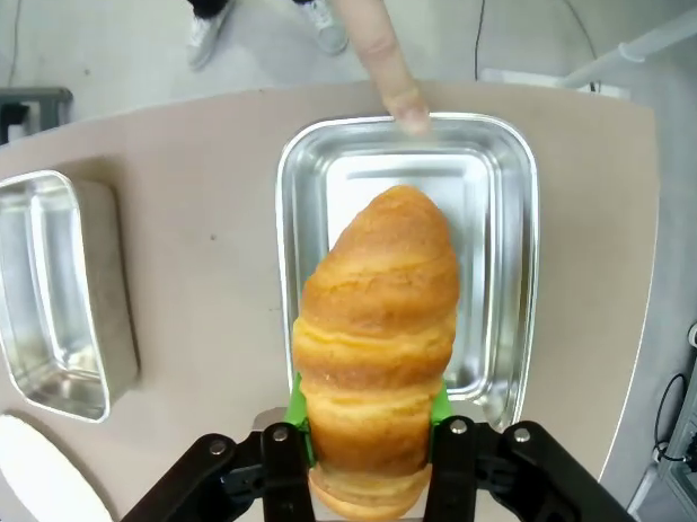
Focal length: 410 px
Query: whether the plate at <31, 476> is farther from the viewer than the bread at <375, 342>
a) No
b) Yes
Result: b)
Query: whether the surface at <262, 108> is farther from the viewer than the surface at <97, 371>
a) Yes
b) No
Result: b)
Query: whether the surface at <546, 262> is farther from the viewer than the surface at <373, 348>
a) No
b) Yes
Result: b)
